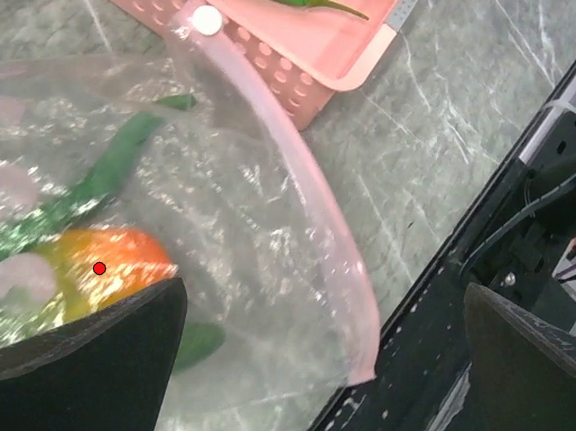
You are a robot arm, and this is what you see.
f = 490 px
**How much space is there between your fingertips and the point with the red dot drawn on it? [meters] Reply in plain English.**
The gap between the jaw tips and the point with the red dot drawn on it is about 0.131m.

